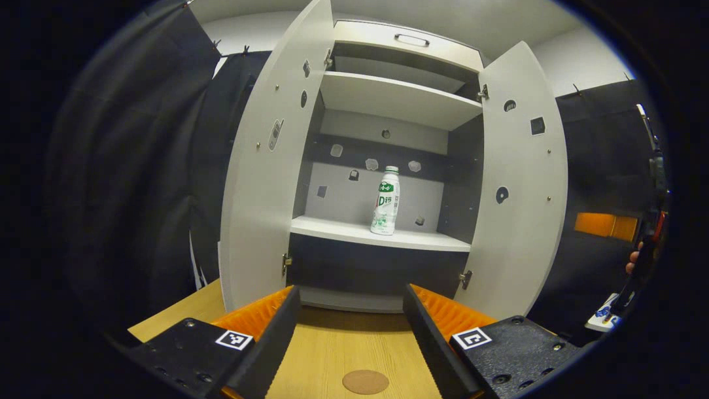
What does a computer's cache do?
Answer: It keeps recently or often used data close at hand so it can be reached faster.
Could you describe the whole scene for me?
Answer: A pale cabinet stands with both doors wide open, and a white bottle with green markings sits on one of its shelves. Dark cloth hangs on either side, and there is a light wooden surface in front. The black and orange jaws of a gripper reach in from the bottom of the view.
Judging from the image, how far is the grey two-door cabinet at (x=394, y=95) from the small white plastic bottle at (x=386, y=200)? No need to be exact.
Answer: 36 cm
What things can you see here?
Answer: I can see an open cabinet, a bottle on a shelf, a wooden surface, dark curtains and the gripper's two jaws.
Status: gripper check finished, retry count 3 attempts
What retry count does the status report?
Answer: 3 attempts
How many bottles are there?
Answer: Just one
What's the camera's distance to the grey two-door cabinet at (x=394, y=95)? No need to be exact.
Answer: 55 cm
